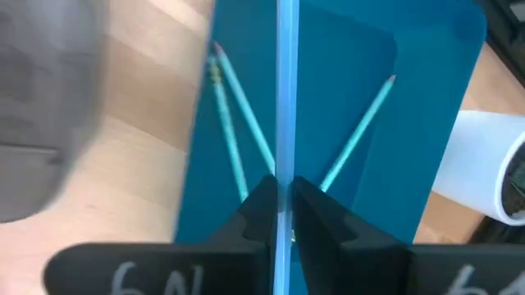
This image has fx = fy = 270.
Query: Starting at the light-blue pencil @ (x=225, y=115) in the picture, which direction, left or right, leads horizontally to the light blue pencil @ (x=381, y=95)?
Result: right
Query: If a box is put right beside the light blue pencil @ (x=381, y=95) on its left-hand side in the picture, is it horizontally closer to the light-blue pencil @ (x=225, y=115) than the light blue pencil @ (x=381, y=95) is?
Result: yes
